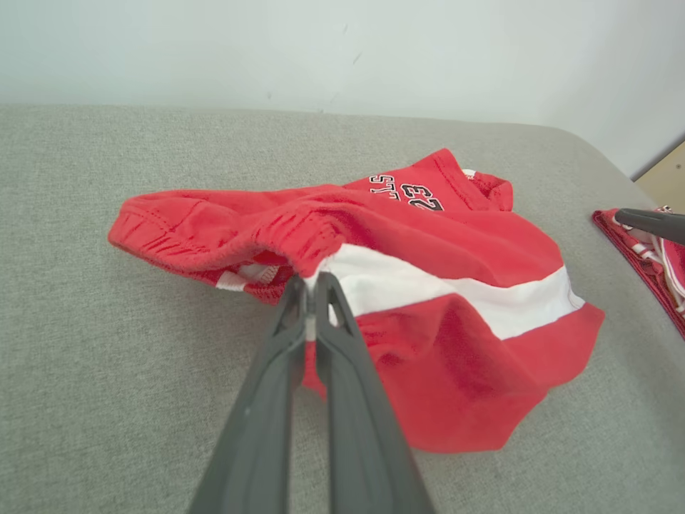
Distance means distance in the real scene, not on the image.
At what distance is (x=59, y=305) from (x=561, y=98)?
90.8 cm

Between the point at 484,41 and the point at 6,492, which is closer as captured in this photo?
the point at 6,492

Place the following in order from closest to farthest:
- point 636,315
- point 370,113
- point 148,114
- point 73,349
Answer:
point 73,349 → point 148,114 → point 636,315 → point 370,113

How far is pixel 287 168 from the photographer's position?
0.28 m

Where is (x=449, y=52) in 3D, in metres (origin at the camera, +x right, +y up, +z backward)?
(0.164, 0.315, -0.540)

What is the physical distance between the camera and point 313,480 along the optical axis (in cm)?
16.1

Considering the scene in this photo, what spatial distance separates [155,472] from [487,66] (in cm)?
69.6

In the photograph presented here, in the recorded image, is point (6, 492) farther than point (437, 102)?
No

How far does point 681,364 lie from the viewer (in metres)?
0.33

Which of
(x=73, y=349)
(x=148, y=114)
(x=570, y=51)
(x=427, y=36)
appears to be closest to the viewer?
(x=73, y=349)

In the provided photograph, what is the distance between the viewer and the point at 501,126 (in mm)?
509

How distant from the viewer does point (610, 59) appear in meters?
0.71

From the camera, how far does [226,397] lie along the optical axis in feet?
0.54

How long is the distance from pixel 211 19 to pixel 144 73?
10.3 centimetres

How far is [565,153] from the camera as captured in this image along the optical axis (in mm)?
521

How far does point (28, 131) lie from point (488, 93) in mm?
684

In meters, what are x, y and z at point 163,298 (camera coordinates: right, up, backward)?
(-0.096, -0.022, -0.178)

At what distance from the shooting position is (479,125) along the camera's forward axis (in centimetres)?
48.5

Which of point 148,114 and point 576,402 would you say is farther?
point 148,114

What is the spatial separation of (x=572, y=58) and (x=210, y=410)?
831 mm

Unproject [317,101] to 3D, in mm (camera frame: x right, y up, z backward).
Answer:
(-39, 236, -517)

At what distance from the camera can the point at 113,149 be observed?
0.23 meters

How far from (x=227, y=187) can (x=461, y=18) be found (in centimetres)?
46.7
